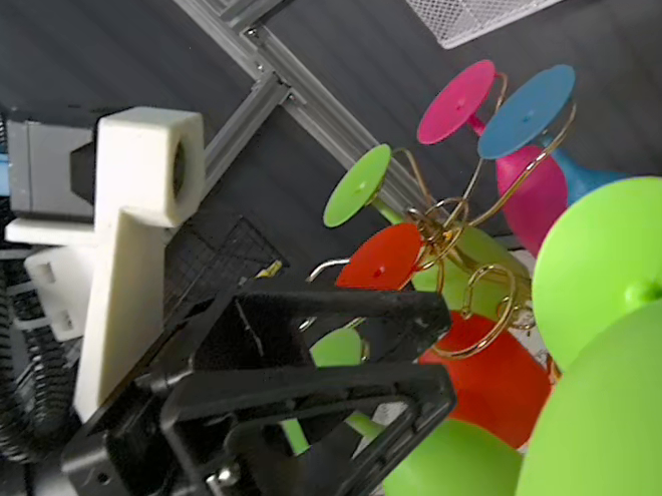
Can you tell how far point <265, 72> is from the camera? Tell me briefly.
Around 96.2 cm.
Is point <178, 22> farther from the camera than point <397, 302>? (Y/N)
Y
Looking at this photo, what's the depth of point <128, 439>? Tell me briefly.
22.1 cm or so.
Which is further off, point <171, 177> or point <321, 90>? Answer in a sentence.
Point <321, 90> is deeper.
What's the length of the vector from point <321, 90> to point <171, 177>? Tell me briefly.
Straight line: 78.5 cm.
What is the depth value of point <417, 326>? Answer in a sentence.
It's 26.5 cm away.
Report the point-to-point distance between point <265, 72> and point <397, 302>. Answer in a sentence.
It's about 74.7 cm.
